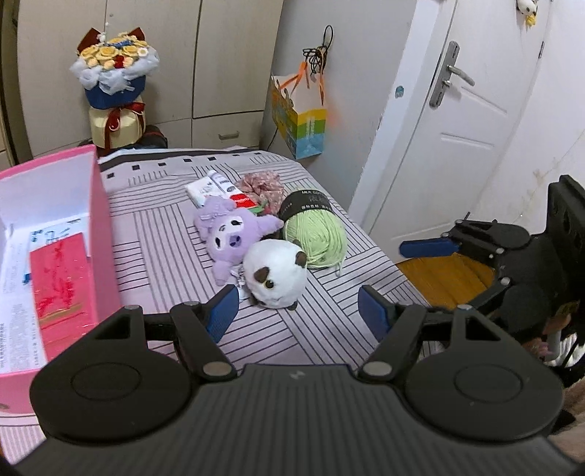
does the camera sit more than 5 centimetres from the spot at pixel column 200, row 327 Yes
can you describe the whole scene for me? a dark gripper reaches over a grey plank-look table with a few soft-looking round items and some small packets grouped in the middle. there's a pink-edged box on the left, and a white door with a patterned bag hanging near it at the back. another dark robotic device is on the right side.
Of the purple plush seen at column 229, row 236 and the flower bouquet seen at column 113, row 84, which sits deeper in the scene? The flower bouquet
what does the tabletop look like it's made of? it looks like grey wooden planks, or a surface printed to look like them.
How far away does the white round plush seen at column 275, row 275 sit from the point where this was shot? 26.8 centimetres
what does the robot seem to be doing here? reaching to pick up an item from the table
